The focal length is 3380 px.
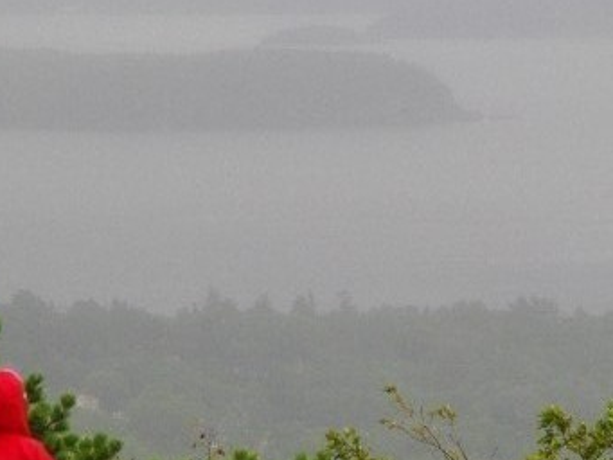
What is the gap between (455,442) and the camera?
5548cm

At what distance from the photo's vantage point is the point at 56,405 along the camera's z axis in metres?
36.2

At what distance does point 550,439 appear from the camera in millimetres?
53248

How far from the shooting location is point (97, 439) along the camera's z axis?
3529cm

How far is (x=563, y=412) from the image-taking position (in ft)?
172

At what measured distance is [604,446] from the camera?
173 feet

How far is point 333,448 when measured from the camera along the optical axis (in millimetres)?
54279
